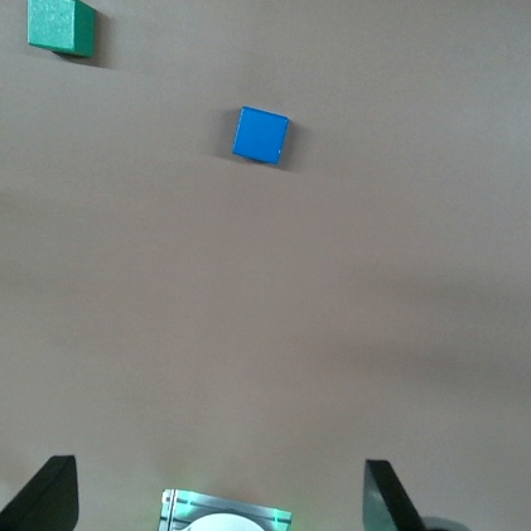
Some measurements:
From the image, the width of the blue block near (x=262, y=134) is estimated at 52 mm.
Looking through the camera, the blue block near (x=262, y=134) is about 510 mm away.
